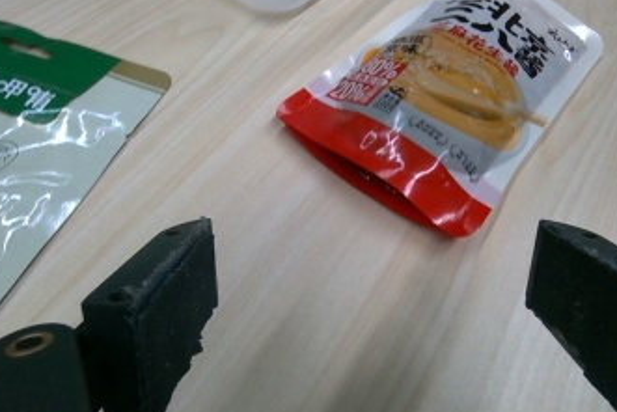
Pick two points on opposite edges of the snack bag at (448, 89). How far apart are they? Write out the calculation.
Real size ≈ 9.0 cm
Opposite edges: (373, 37), (531, 147)
Size in the image = √((531 − 373)² + (147 − 37)²) = 193 px
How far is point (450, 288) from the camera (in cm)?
14.3
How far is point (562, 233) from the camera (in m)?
0.085
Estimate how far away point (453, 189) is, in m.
0.147
